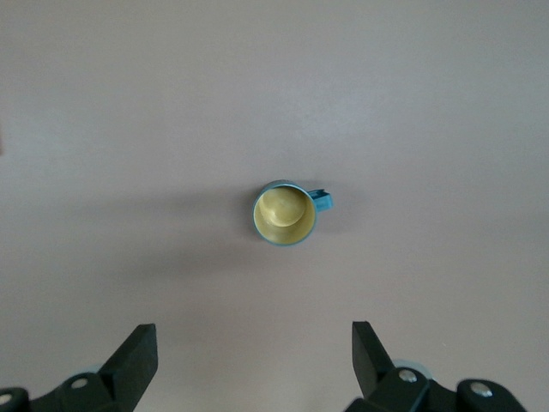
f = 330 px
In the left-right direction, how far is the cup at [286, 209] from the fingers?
Right: 3.0 centimetres
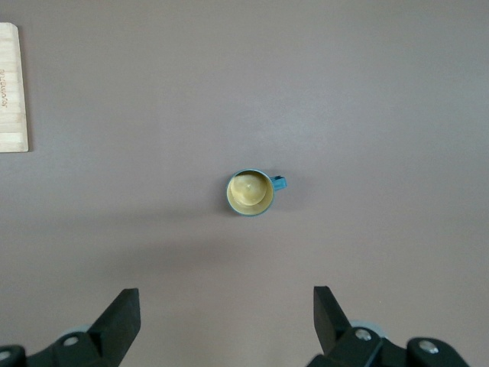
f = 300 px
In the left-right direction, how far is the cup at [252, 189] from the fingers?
Right: 2.7 centimetres
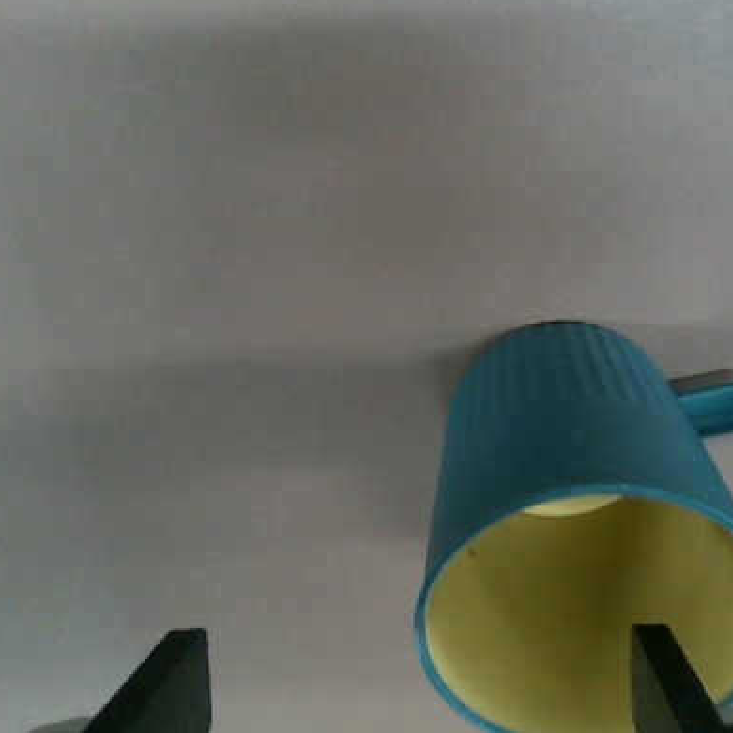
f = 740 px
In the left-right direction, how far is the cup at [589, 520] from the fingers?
Right: 5.3 centimetres
